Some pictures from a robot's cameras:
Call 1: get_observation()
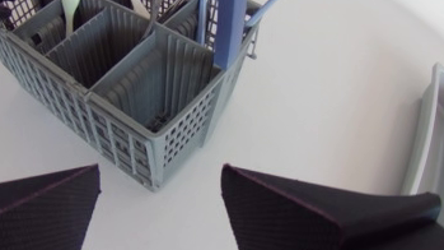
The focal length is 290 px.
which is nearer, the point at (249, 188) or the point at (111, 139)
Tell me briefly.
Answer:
It looks like the point at (249, 188) is nearer.
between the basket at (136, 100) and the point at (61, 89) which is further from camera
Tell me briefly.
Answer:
The basket at (136, 100) is the farther one.
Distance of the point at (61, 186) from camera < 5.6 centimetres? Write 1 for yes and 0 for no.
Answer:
0
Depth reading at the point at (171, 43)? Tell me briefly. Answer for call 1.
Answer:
About 20 centimetres.
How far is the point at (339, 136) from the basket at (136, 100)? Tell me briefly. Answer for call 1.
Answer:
Straight line: 23 centimetres.
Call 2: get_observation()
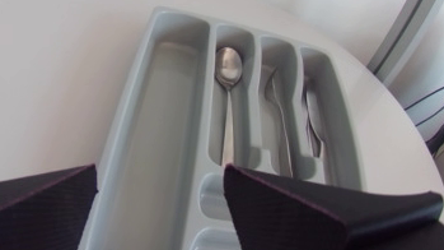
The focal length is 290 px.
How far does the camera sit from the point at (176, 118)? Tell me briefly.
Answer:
The point at (176, 118) sits about 34 centimetres away.
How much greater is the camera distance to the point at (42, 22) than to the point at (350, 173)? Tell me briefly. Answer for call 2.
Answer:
6 centimetres.
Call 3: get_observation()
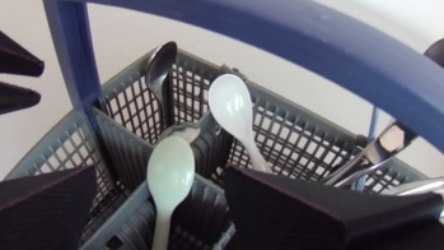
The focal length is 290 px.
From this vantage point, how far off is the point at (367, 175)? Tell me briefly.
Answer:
Looks like 16 centimetres.
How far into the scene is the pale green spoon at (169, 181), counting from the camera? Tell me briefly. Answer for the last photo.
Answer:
It's 14 centimetres away.
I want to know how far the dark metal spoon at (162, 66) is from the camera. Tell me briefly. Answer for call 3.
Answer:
I'd say 20 centimetres.
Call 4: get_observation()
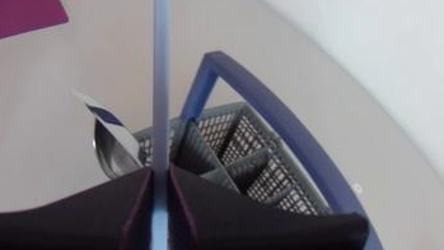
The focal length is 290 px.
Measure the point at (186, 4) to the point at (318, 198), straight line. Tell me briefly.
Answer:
Around 59 centimetres, point to point.
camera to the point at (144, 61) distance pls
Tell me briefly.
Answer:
It's roughly 51 centimetres from the lens.
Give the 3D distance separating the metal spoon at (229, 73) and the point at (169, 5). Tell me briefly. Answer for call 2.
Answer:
They're about 21 centimetres apart.
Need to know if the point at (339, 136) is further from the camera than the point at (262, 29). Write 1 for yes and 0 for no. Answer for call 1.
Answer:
0
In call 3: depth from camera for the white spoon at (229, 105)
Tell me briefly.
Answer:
Roughly 18 centimetres from the viewpoint.
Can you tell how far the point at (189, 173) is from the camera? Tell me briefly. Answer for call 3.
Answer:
That's 14 centimetres.
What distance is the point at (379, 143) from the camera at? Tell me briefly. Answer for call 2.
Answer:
The depth is 43 centimetres.
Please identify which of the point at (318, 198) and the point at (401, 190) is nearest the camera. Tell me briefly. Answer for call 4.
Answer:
The point at (318, 198), it seems.
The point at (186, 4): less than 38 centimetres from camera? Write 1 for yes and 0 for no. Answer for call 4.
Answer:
0
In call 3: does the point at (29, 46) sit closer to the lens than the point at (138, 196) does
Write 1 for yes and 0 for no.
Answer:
0
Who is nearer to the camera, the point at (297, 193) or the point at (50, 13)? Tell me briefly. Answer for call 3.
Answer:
The point at (297, 193) is nearer.
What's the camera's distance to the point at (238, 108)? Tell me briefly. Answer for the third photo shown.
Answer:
The camera is 18 centimetres from the point at (238, 108).
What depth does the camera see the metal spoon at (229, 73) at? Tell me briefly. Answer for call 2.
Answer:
Close to 40 centimetres.
